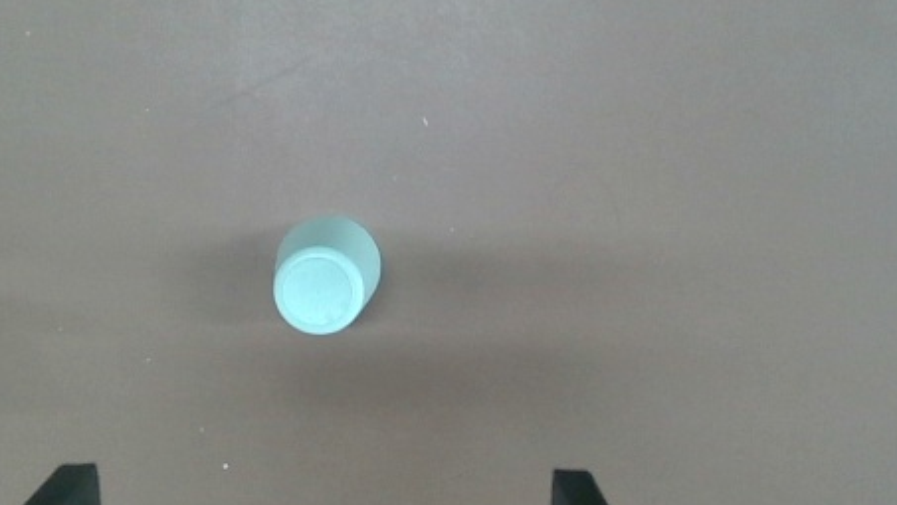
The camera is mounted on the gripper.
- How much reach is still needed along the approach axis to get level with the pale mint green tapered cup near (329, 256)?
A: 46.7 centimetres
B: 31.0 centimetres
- B
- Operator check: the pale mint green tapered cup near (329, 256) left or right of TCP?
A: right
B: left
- B
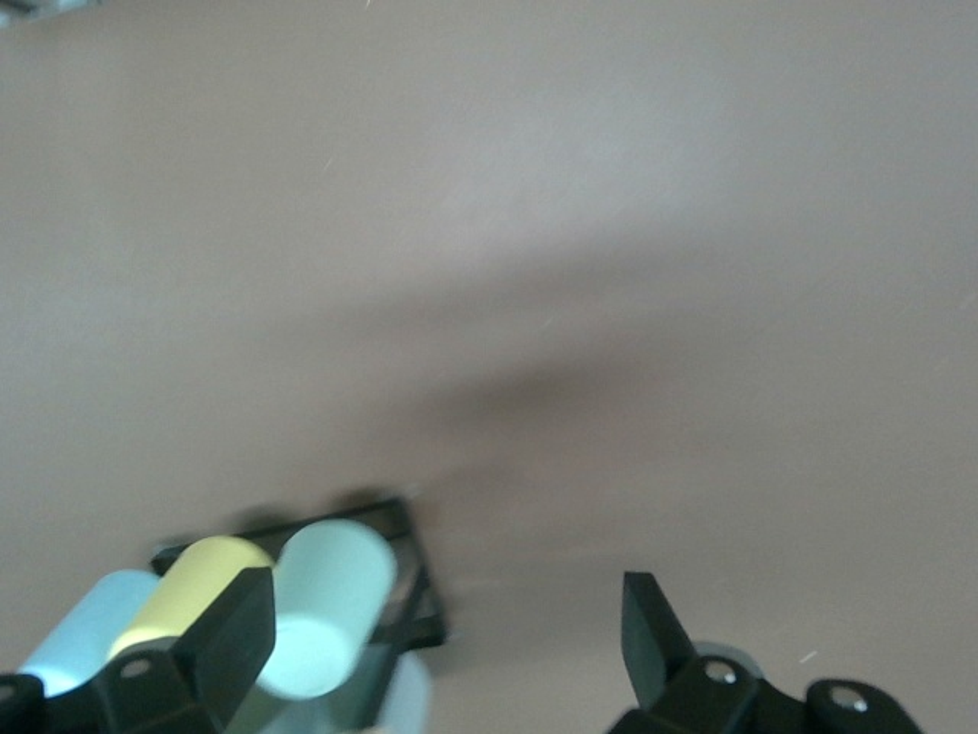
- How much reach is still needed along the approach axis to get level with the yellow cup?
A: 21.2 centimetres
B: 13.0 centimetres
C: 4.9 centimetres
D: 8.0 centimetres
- A
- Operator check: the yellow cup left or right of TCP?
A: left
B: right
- A
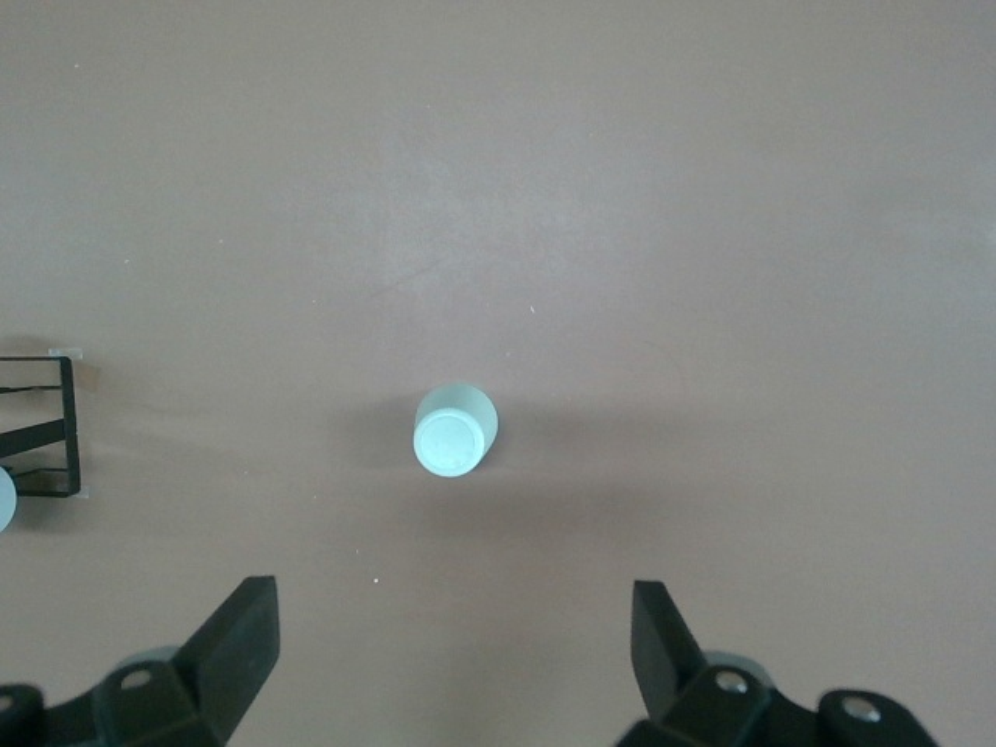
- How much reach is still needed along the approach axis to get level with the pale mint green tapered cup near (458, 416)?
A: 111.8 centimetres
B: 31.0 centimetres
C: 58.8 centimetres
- B
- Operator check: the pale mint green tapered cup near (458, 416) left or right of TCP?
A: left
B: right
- A
